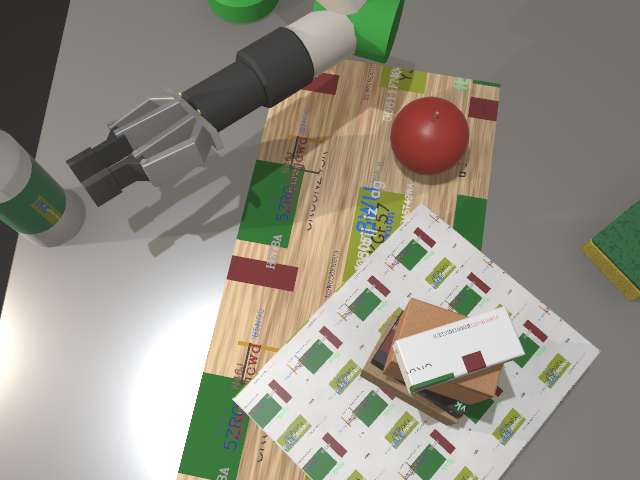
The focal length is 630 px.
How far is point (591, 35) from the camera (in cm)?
71.2
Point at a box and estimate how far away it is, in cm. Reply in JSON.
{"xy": [457, 349], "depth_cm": 36.4}
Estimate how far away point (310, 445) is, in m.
0.496
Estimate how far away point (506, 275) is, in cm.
53.9
